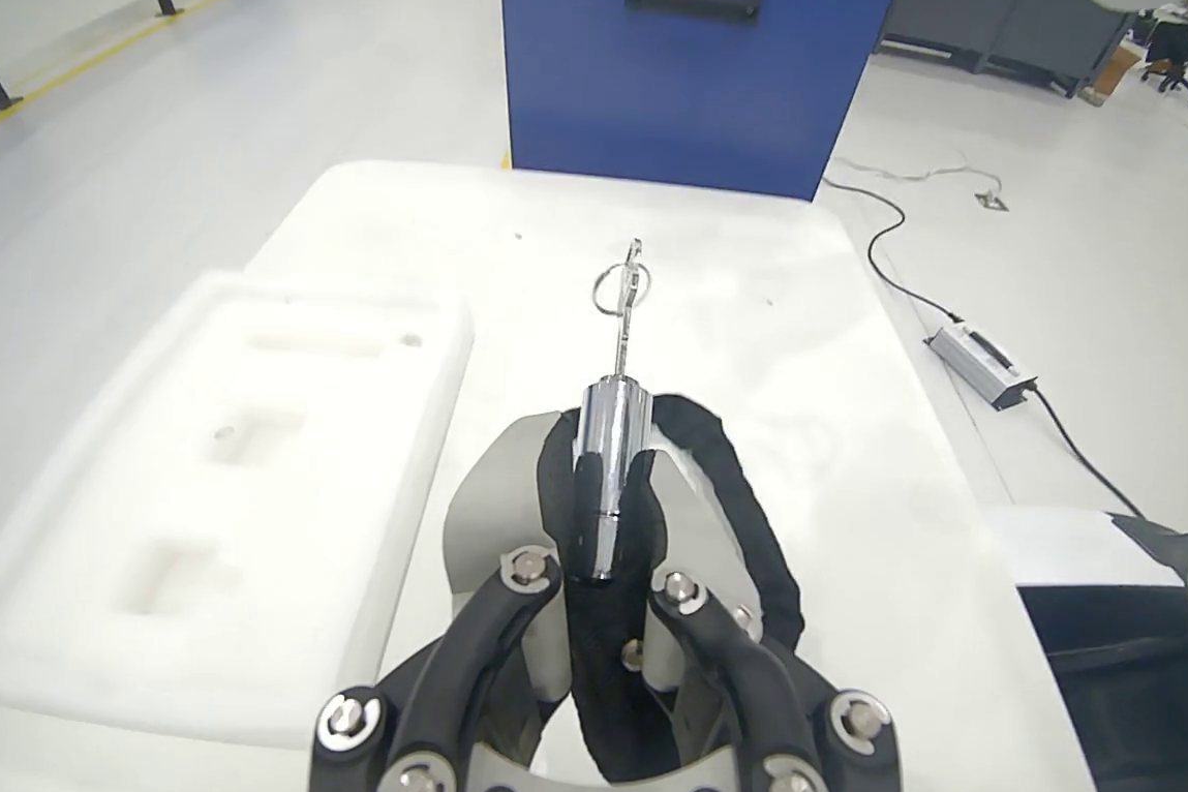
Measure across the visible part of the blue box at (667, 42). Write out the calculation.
Real size ≈ 39.8 cm
Opposite edges: (504, 24), (863, 64)
Size in the image = sqrt((863 - 504)^2 + (64 - 24)^2) = 361 px
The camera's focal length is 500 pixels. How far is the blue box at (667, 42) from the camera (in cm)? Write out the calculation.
Distance from the camera = focal length * real size / size in the image = 500 * 39.8 / 361 = 55.1 cm
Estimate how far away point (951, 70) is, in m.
3.16
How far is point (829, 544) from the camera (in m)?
0.32
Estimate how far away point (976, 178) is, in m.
2.15
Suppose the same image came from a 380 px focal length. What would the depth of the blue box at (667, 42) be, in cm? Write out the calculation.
Distance from the camera = focal length * real size / size in the image = 380 * 39.8 / 361 = 41.9 cm
